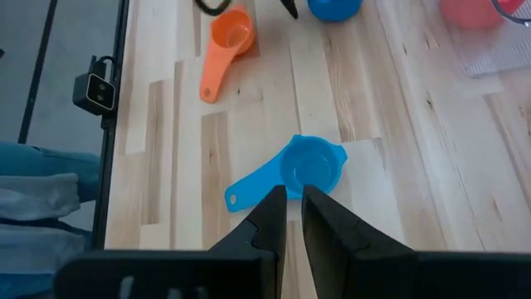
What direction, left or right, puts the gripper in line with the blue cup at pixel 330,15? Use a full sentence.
For alignment with the blue cup at pixel 330,15, the direction of travel is right.
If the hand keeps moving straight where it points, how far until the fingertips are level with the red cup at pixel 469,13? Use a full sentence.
For the fingertips to be even with the red cup at pixel 469,13, the arm must advance 9.1 in.
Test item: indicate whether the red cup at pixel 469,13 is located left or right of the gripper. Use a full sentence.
The side of the gripper that the red cup at pixel 469,13 is on is the right.
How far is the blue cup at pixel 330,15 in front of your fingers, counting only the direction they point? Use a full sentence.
Looking down the gripper's axis, the fingertips are behind the blue cup at pixel 330,15 by 11.3 in.
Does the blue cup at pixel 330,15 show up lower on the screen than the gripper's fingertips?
No.
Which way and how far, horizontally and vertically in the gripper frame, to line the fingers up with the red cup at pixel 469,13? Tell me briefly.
Move the gripper 8.2 in right and 3.7 in up.
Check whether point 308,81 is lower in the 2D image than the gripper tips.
No.
